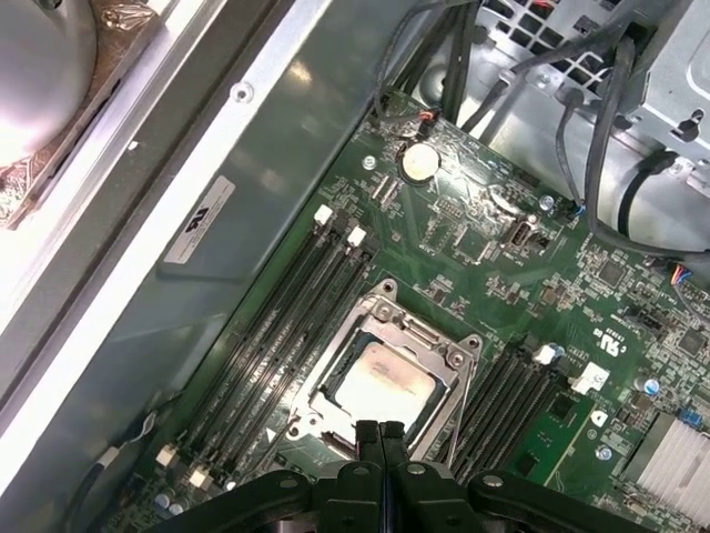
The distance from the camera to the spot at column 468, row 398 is 24cm.
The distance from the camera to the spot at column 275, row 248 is 24cm.
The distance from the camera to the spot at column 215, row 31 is 9cm.
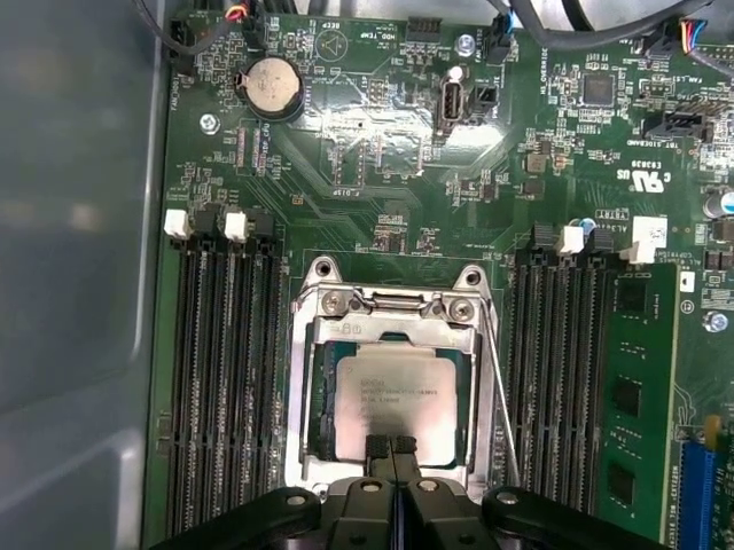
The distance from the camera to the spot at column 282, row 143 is 17cm.
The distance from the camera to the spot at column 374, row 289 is 16cm.
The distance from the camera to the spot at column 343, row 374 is 16cm.
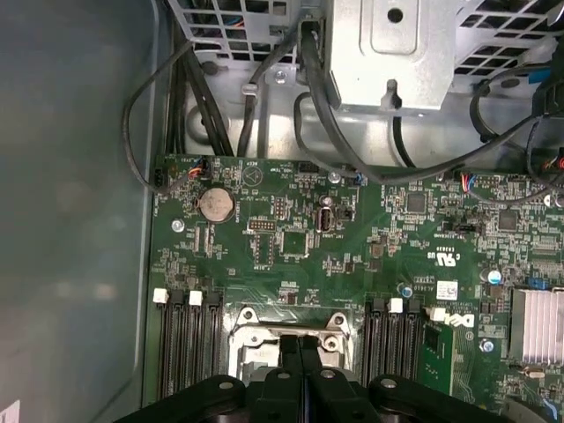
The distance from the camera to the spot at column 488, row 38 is 18cm.
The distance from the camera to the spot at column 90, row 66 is 14cm.
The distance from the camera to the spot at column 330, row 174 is 21cm.
